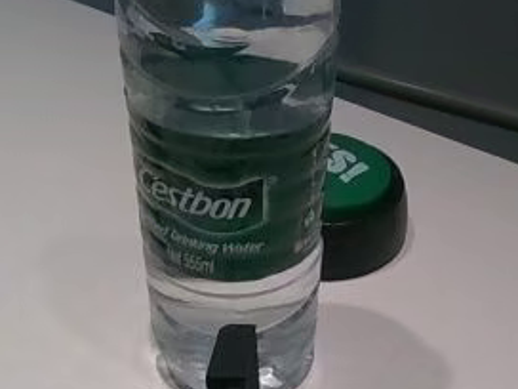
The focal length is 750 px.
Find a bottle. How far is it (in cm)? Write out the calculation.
Position in the image: (231, 115)
Opposite edges: (126, 99), (332, 99)
Span in pixels = 332 - 126 = 206 px
Actual span: about 6.2 cm
Depth = focal length * actual span / span in pixels = 750 * 6.2 / 206 = 22.6 cm
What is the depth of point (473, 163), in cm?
48.7
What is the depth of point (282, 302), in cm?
27.7
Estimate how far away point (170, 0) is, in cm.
19.7
